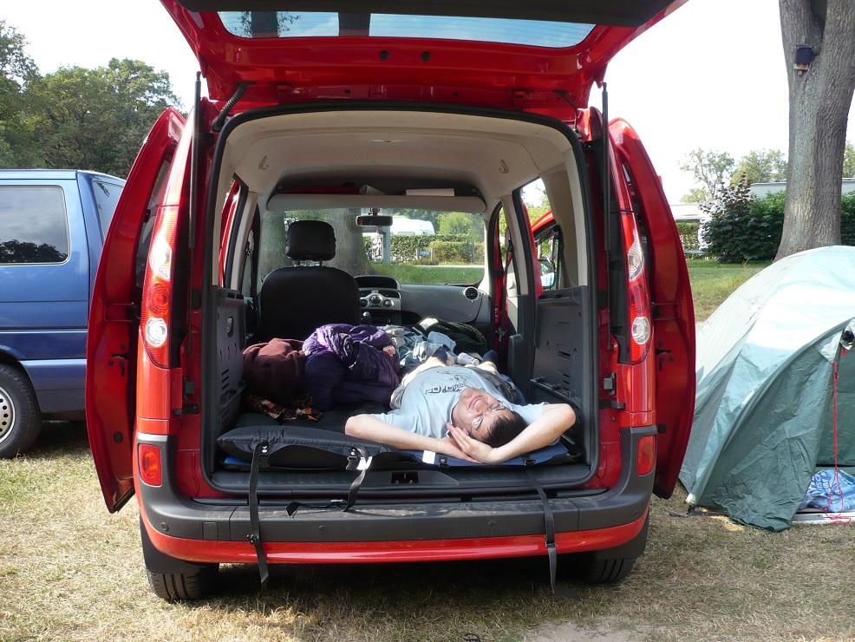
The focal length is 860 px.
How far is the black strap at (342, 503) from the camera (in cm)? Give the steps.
Opposite edges: (289, 516), (364, 450)
Actual size: about 31.2 cm
Apparent size = sqrt((364 - 289)^2 + (516 - 450)^2) = 100 px
Depth = focal length * actual size / apparent size = 860 * 31.2 / 100 = 268.3 cm
